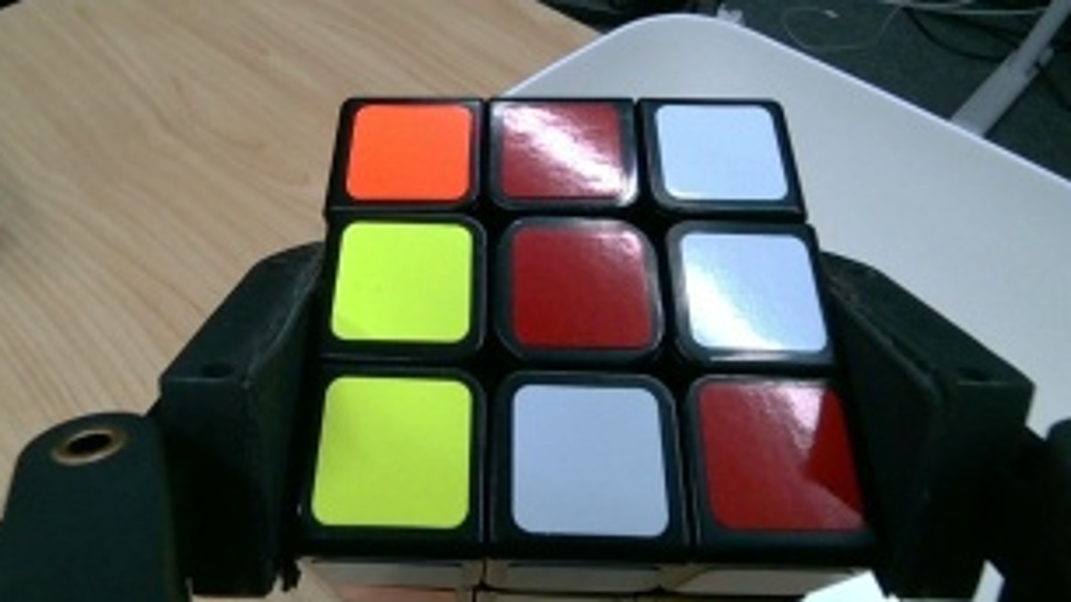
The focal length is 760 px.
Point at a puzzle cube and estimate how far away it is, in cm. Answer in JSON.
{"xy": [593, 327], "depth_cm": 8.7}
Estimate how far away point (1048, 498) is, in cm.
6.2
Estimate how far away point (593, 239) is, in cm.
9.3
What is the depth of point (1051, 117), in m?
1.516
